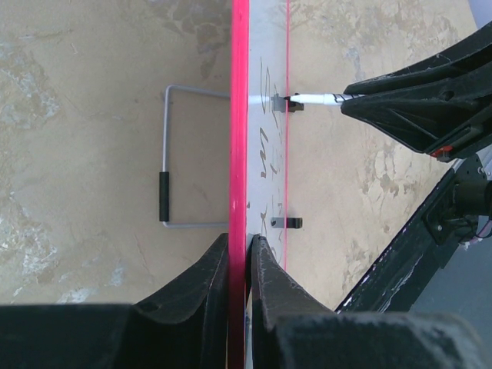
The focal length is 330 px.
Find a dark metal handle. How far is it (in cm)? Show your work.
Pixel: (163, 186)
Opposite edges: (164, 171), (164, 221)
Size in the image = 221 - 171 = 50 px
Physical size ≈ 5.3 cm
Distance = focal length × physical size / size in the image = 330 × 5.3 / 50 = 35.0 cm
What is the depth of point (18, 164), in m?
0.292
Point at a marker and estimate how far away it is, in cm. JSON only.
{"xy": [330, 98], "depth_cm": 28.3}
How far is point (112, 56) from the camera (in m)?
0.330
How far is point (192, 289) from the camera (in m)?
0.085
